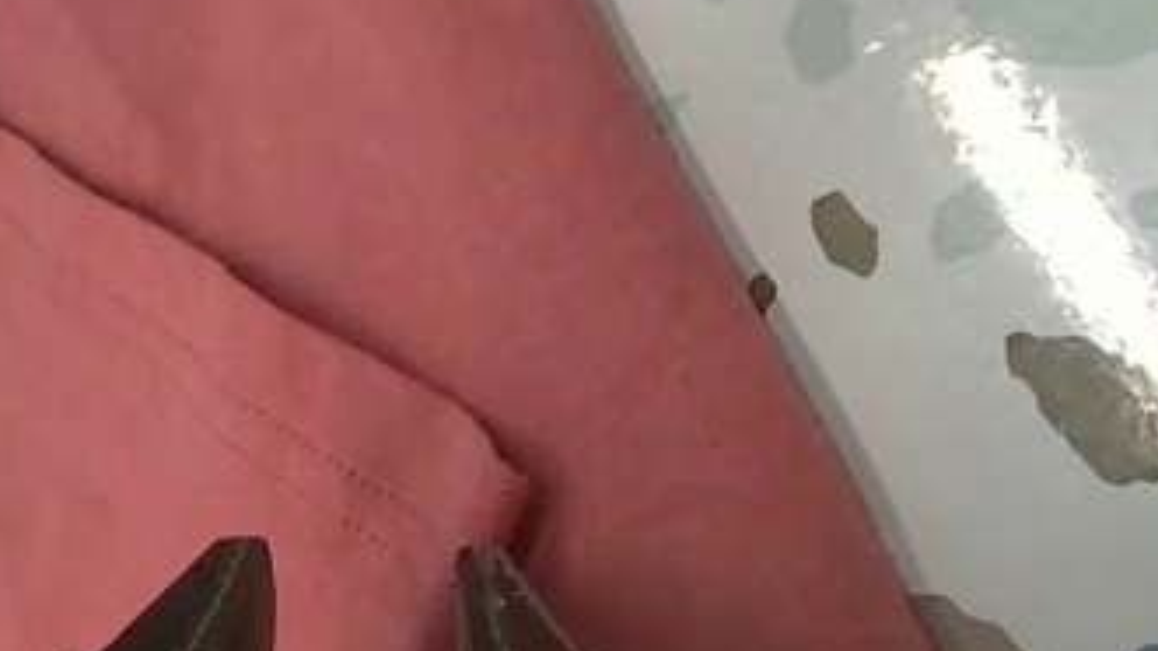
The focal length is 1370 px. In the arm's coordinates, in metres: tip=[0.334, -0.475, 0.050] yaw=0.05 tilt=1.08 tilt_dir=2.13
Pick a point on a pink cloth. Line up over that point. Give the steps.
Pink cloth: pixel (211, 187)
Where the gripper would land: (557, 547)
Gap right in the image ≈ -0.057 m
Gap up in the image ≈ 0.050 m
Image right, in the arm's axes = (cos(yaw), sin(yaw)) = (cos(0.05), sin(0.05)) = (0.999, 0.050)
Image up, in the arm's axes = (-sin(yaw), cos(yaw)) = (-0.050, 0.999)
Move = gap right × image right + gap up × image up = -0.057 × (0.999, 0.050) + 0.050 × (-0.050, 0.999) = (-0.059, 0.047) m
Target = tip + move = (0.334, -0.475) + (-0.059, 0.047) = (0.275, -0.428) m
Distance to move = √((-0.059)² + 0.047²) = 0.075 m
Lined up already (within 0.02 m)? 0.075 ≥ 0.02, so no
